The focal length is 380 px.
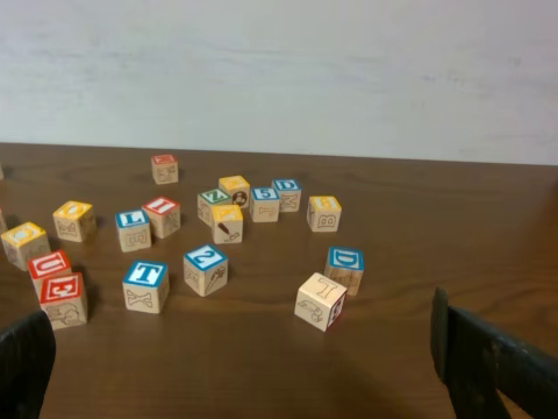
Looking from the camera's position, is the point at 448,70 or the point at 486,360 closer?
the point at 486,360

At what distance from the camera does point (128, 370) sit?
0.262 metres

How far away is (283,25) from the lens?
53.4 cm

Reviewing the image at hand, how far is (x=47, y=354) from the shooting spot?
8.5 cm

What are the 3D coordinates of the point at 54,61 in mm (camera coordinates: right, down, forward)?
(-330, -218, 518)

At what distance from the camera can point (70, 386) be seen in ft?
0.806

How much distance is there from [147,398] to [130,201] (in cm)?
26.7

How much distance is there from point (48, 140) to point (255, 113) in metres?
0.338

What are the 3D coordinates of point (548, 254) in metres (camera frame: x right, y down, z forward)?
(0.303, 0.051, 0.458)

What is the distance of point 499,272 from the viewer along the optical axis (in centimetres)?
41.7

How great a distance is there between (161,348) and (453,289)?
281 millimetres

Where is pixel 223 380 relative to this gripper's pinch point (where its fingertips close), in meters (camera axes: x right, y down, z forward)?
(-0.030, 0.088, 0.173)

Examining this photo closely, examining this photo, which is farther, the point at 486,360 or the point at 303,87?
the point at 303,87

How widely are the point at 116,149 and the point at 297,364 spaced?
459 mm

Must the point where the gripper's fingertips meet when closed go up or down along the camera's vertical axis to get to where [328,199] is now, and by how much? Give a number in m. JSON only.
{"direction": "up", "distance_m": 0.046}

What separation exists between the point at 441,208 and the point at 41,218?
1.642 ft

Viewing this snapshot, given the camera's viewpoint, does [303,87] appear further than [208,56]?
Yes

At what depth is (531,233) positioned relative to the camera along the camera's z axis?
0.492m

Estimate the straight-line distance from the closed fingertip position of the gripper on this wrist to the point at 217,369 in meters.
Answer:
0.201

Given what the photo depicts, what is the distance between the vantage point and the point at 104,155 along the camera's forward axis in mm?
559

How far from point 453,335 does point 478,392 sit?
0.041ft

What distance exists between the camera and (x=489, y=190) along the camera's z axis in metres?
0.589

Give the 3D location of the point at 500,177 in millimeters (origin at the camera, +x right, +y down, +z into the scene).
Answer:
(347, -51, 632)

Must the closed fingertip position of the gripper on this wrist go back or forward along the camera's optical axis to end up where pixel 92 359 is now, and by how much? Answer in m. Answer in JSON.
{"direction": "forward", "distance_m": 0.172}

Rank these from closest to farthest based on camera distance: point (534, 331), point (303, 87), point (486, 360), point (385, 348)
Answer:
1. point (486, 360)
2. point (385, 348)
3. point (534, 331)
4. point (303, 87)

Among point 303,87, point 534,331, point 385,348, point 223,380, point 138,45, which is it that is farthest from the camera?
point 303,87

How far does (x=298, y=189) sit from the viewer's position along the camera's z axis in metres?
0.462
